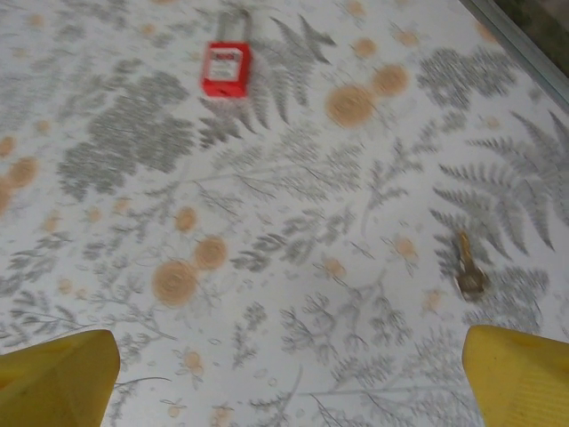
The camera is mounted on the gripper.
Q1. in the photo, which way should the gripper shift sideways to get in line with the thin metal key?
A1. right

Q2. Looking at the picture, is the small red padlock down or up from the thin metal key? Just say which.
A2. up

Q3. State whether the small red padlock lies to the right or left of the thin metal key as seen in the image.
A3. left

